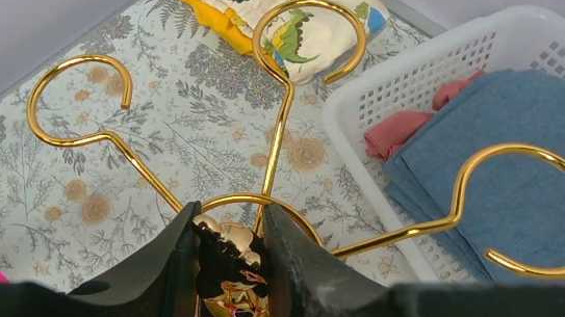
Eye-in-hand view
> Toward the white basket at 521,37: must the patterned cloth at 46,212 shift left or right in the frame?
right
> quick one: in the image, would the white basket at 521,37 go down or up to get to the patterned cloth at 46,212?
down
